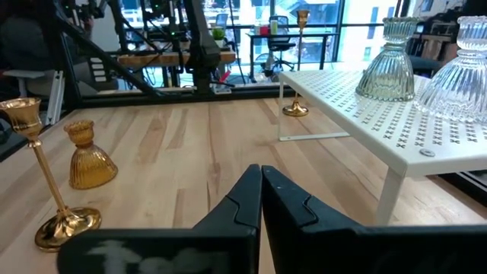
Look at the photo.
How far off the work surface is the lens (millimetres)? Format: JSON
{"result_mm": 235}
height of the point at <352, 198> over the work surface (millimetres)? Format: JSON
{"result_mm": 0}
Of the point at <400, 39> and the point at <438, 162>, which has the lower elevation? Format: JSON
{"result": "point at <438, 162>"}
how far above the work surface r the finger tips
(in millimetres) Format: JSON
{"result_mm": 169}
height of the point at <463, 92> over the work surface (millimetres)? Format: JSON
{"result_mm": 165}
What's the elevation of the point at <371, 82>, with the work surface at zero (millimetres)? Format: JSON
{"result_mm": 156}
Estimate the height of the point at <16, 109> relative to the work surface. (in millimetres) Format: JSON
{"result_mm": 160}
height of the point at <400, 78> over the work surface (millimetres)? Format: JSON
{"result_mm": 163}
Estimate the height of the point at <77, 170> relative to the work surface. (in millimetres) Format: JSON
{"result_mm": 28}
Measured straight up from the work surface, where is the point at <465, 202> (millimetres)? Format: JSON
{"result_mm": 0}
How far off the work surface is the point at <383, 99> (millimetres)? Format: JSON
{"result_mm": 140}
